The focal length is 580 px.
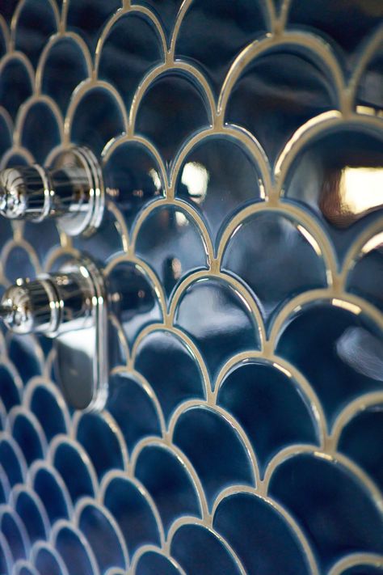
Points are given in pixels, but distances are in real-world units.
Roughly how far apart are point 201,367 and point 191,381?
0.02m

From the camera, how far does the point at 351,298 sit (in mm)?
398

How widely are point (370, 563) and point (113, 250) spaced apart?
0.37 metres

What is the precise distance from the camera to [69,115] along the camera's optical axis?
63 centimetres

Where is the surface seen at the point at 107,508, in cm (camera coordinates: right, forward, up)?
(-10, 65, -25)

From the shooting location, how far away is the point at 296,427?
45 cm

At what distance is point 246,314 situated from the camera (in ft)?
1.55

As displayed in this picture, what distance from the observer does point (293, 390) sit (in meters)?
0.45

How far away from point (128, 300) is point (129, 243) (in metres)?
0.06

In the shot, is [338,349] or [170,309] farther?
[170,309]

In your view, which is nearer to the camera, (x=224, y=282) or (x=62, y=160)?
(x=224, y=282)

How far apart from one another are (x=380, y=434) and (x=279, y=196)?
18 cm

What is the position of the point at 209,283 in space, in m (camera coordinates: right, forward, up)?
(0.02, 0.50, 0.00)

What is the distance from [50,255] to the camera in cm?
69

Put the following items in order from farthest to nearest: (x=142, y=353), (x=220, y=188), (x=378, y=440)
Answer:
(x=142, y=353), (x=220, y=188), (x=378, y=440)

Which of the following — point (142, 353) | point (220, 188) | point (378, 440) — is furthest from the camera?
point (142, 353)

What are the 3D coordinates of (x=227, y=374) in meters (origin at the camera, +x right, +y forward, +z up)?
(0.03, 0.50, -0.07)

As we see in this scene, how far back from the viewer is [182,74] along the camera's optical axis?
49cm

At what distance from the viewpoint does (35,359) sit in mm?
744

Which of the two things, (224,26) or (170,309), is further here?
(170,309)

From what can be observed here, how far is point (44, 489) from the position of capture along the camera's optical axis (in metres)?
0.76

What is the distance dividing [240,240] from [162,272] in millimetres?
104
